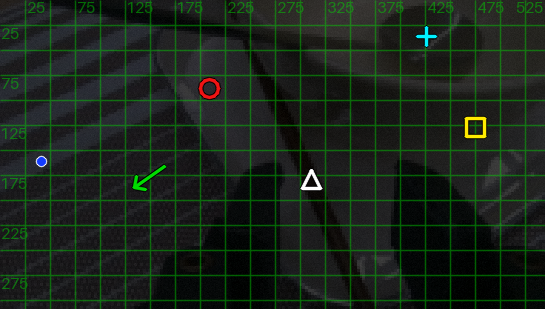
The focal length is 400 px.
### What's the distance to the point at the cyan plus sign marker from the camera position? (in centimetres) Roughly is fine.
16 cm

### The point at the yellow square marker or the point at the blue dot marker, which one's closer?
the point at the yellow square marker

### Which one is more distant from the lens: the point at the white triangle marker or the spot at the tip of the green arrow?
the spot at the tip of the green arrow

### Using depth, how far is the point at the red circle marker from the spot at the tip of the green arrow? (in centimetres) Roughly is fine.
5 cm

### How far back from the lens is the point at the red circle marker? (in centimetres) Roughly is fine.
18 cm

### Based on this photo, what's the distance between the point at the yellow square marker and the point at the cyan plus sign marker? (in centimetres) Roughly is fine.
7 cm

